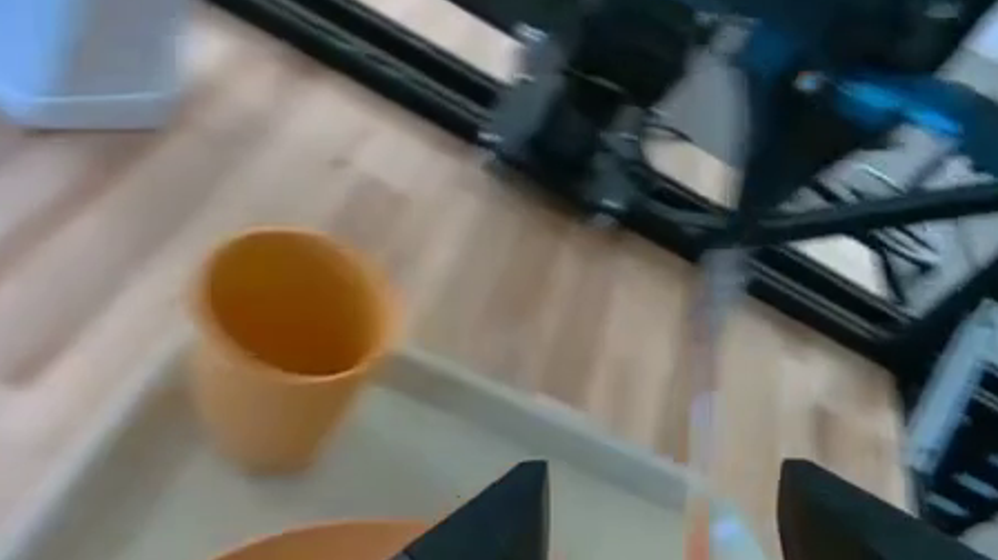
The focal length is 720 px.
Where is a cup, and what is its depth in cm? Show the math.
Location: (294, 296)
Edge pixels: (209, 434), (340, 243)
Size in the image = √((340 − 209)² + (434 − 243)²) = 232 px
Physical size ≈ 10.6 cm
Distance = focal length × physical size / size in the image = 720 × 10.6 / 232 = 32.9 cm
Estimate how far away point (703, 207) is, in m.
0.64
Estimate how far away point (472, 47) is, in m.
0.65
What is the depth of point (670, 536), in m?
0.44
